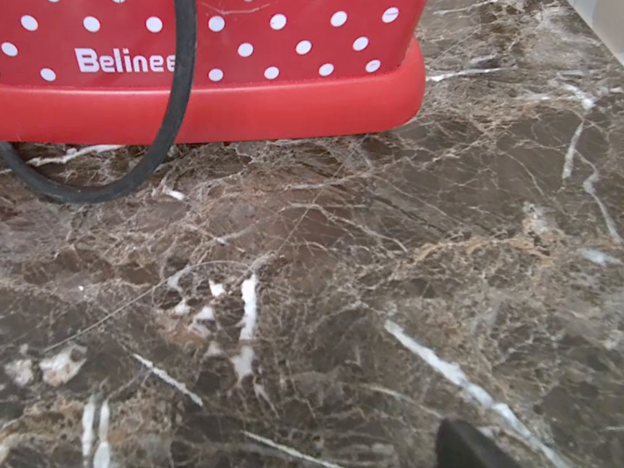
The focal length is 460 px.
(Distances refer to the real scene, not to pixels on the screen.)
point <69, 359>–point <615, 361> distance: 20.3 centimetres
point <217, 295> depth: 18.5 centimetres
front-most of point <486, 47>, point <470, 313>: Point <470, 313>
farther from lens, point <363, 67> or point <69, 359>: Point <363, 67>
real distance point <217, 295> to point <486, 47>: 22.4 centimetres
range to point <191, 387>: 16.5 centimetres
sensor-to-point <615, 361> distance: 20.5 centimetres
